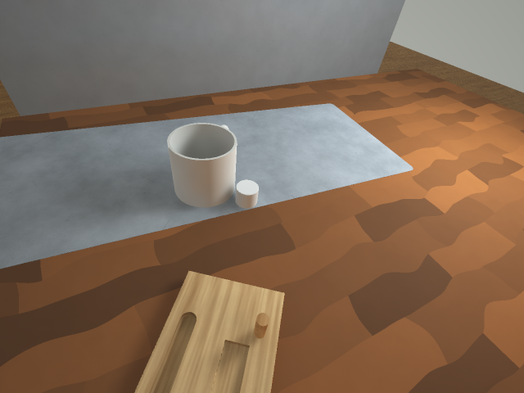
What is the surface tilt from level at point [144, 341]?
0 deg

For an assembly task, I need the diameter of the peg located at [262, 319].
1cm

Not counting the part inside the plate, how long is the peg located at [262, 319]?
3cm

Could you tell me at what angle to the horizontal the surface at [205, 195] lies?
90 deg

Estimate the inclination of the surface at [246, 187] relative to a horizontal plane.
0 deg

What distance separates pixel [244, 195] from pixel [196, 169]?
7cm

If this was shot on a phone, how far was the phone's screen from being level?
47 deg

